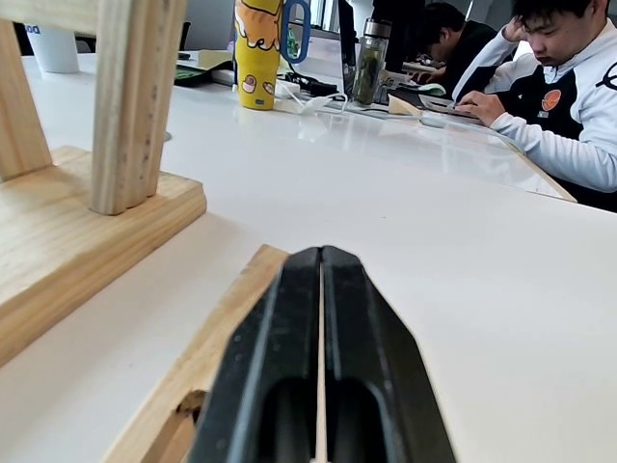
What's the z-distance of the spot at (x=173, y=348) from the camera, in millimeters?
about 139 mm
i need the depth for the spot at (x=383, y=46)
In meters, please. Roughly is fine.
about 0.71 m
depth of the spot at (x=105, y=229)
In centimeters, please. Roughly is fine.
about 16 cm
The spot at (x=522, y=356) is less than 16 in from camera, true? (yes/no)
yes
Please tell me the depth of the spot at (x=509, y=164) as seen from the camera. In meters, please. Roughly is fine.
about 0.51 m
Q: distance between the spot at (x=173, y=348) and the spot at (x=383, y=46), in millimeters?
about 807 mm
